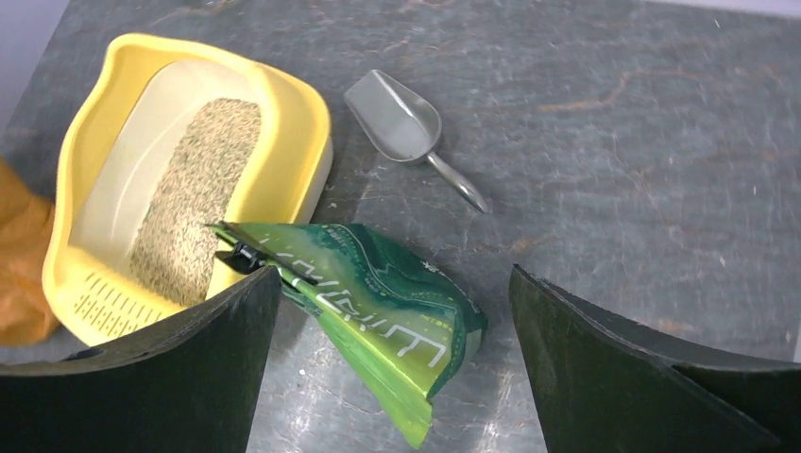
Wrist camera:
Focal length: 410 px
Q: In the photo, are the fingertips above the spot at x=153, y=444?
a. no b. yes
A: b
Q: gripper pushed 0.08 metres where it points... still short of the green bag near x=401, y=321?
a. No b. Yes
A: a
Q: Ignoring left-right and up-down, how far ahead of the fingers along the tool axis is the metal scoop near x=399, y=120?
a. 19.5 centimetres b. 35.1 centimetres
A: b
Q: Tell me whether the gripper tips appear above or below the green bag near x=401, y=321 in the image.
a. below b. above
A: b
